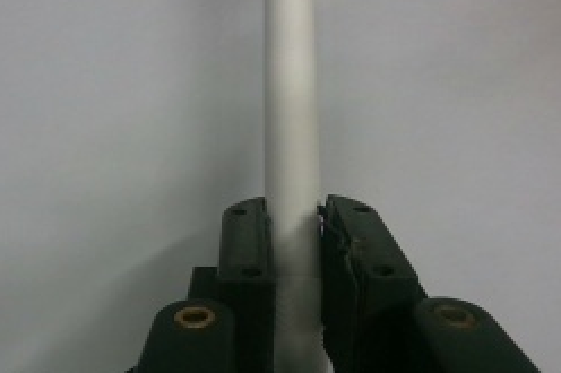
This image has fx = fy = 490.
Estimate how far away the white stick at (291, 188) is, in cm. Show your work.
Physical span ≈ 1.0 cm
Edge pixels: (265, 189), (319, 187)
Span in the image = √((319 - 265)² + (189 - 187)²) = 54 px
Depth = focal length · physical span / span in the image = 490 · 1.0 / 54 = 9.1 cm
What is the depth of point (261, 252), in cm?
8.0
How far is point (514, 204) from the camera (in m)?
0.15
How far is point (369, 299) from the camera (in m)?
0.07
